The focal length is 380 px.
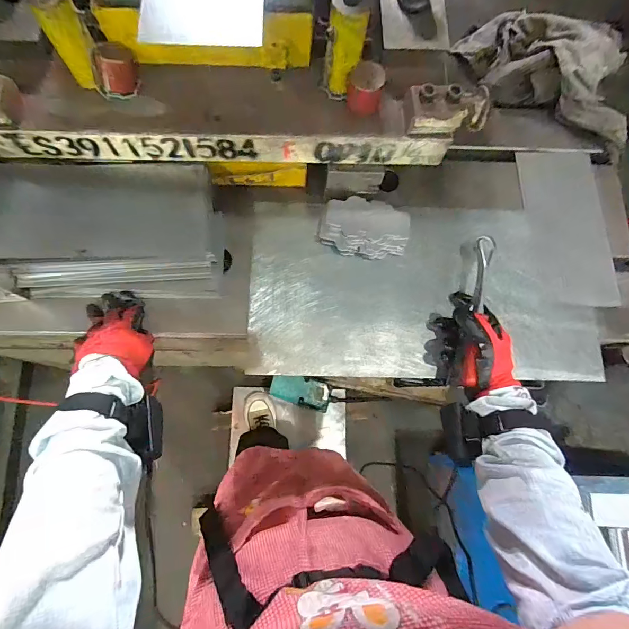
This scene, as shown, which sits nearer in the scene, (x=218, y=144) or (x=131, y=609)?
(x=131, y=609)

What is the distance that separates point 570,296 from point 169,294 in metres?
0.601

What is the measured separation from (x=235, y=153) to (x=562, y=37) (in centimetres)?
53.6

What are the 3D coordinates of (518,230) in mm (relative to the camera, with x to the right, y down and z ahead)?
(306, -126, 582)

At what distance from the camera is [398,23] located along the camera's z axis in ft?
1.576

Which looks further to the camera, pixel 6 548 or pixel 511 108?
pixel 511 108

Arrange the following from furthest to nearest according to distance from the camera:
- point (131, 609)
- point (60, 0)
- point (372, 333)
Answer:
1. point (372, 333)
2. point (60, 0)
3. point (131, 609)

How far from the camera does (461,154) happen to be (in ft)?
1.964

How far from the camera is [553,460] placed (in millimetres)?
389

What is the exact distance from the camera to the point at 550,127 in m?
0.649

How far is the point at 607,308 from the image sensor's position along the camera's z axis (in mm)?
572

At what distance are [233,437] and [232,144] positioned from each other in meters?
1.009

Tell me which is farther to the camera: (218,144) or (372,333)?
(372,333)

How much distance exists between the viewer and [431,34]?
1.562ft

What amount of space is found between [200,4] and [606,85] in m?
2.281

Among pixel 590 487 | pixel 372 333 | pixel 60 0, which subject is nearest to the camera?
pixel 60 0

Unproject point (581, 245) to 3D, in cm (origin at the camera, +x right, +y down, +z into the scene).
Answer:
(40.9, -10.5, 59.9)

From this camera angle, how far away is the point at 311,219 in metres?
0.578

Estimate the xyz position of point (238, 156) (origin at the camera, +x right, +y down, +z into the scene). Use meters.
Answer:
(-0.098, -0.202, 0.489)

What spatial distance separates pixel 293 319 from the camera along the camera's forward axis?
0.535 meters

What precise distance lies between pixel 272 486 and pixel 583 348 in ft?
1.611

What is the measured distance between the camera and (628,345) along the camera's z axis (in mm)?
563

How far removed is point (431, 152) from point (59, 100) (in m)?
0.461
